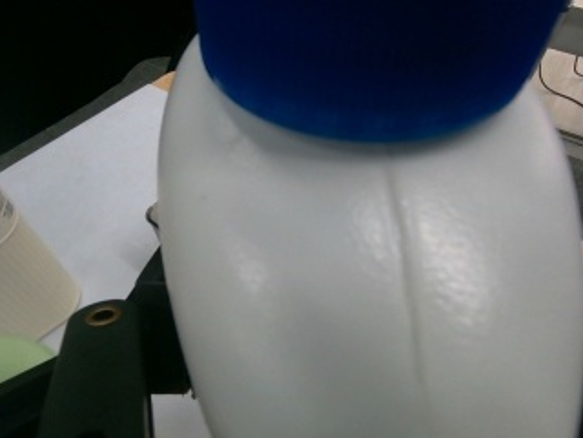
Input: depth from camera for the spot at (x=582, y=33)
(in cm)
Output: Along the camera's viewing axis, the spot at (x=582, y=33) is 134.2 centimetres out.
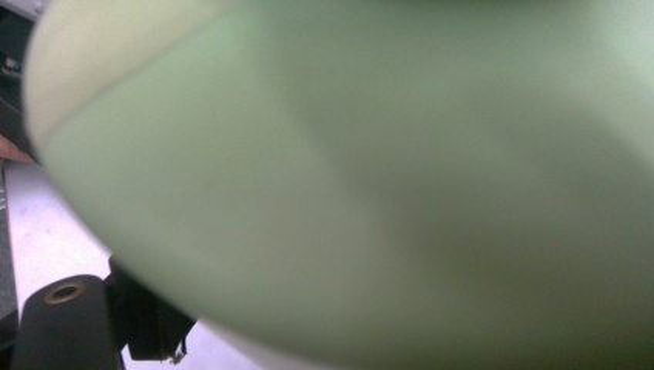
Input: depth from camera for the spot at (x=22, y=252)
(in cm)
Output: Along the camera's viewing axis, the spot at (x=22, y=252) is 22.9 centimetres out.
